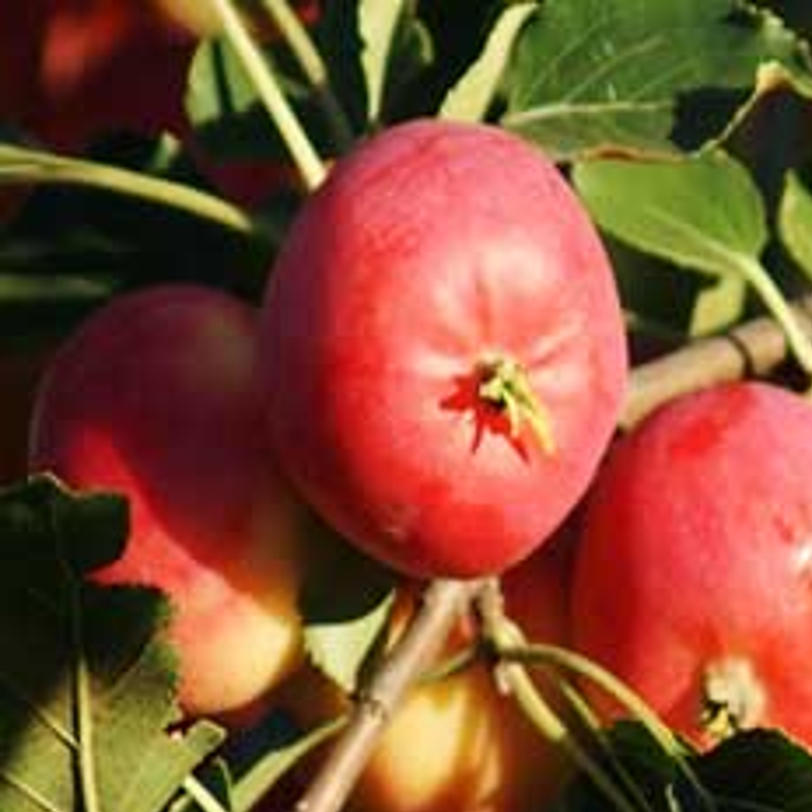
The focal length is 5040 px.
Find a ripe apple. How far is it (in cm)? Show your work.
Location: (442, 348)
Opposite edges: (442, 120), (446, 575)
Apparent size = √((446 - 442)² + (575 - 120)²) = 455 px
Real size ≈ 3.8 cm
Depth = focal length · real size / apparent size = 5040 · 3.8 / 455 = 42.1 cm
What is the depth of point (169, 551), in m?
0.44
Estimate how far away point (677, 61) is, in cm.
45.1
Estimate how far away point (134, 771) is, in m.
0.43
